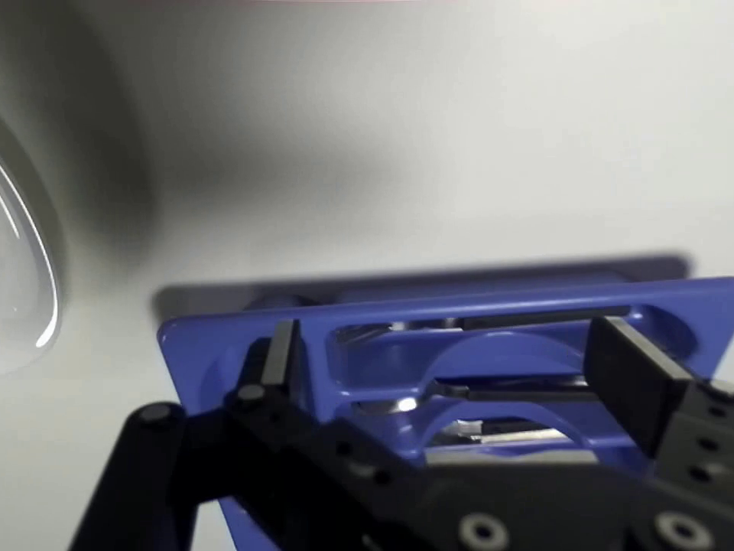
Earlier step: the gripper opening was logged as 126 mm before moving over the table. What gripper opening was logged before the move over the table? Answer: The logged gripper opening was 126 mm.
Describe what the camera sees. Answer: A black gripper is open above a blue plastic organizer with several compartments holding shiny metal pieces that look like cutlery. The organizer sits on a plain, pale surface. Part of a clear or whitish curved object shows at the left edge, and shadows fall across the surface.
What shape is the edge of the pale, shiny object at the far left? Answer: Its visible edge is curved and rounded.
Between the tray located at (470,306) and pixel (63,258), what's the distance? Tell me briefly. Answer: Somewhere around 24.5 cm.
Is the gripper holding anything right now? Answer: Its jaws are open over the blue organizer, and it doesn't appear to be gripping anything.
